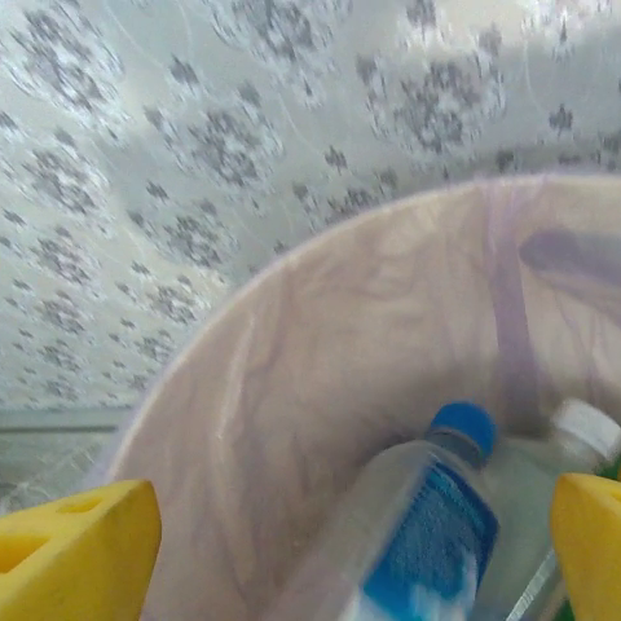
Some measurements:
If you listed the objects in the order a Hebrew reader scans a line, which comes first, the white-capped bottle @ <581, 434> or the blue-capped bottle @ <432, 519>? the white-capped bottle
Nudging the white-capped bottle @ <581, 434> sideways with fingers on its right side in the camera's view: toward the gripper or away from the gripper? toward the gripper
